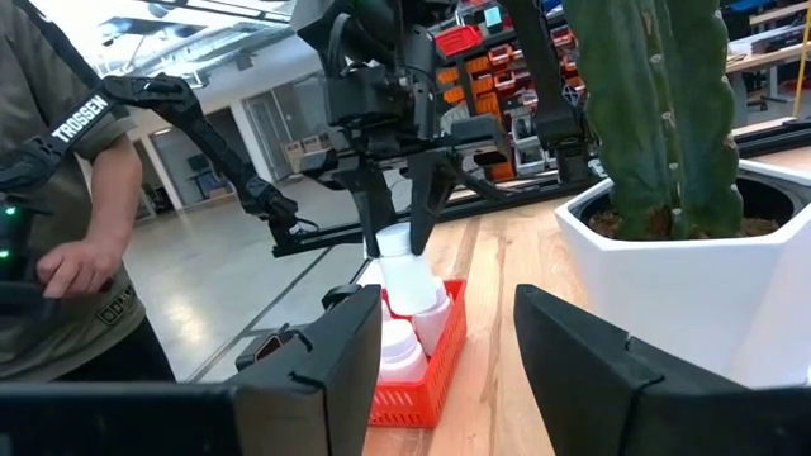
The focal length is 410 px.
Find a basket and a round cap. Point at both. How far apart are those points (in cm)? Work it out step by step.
Basket: pixel (407, 404), depth ≈ 31.5 cm
Round cap: pixel (395, 234), depth ≈ 32.8 cm
Difference across the image ≈ 13.1 cm
Depth difference = 32.8 - 31.5 = 1.3 cm
Total distance = √(difference across the image² + depth difference²) = √(13.1² + 1.3²) = 13.2 cm
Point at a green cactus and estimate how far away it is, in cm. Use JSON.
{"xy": [651, 42], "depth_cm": 19.9}
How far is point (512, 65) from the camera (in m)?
2.339
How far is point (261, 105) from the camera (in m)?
4.828
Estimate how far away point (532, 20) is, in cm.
59.1
